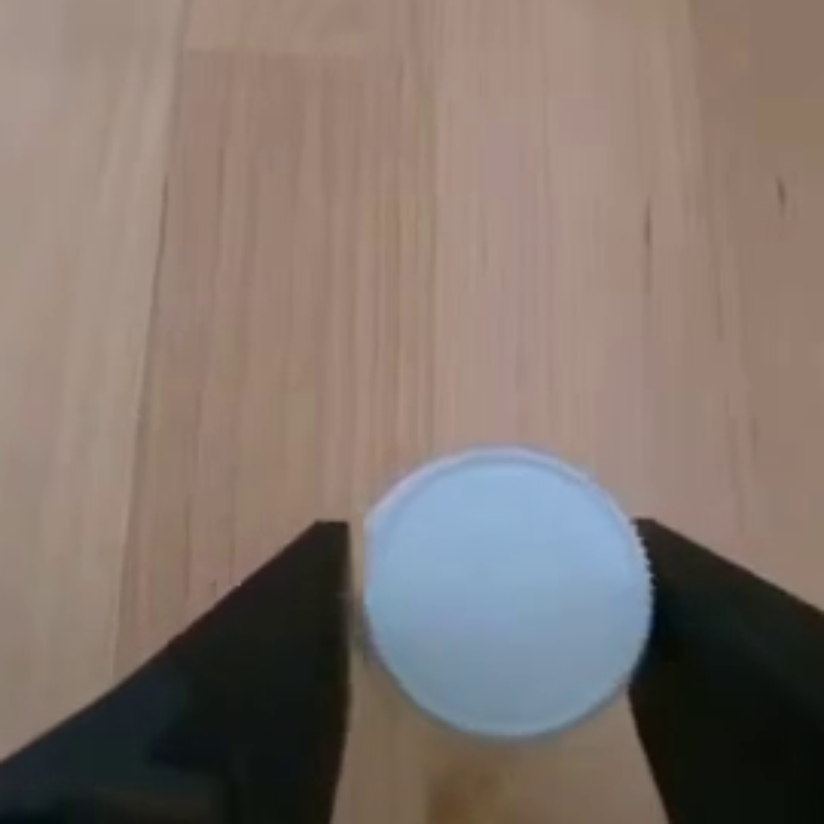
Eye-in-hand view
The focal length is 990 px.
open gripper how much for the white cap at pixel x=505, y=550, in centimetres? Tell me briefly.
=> The white cap at pixel x=505, y=550 is approximately 2.5cm in width.
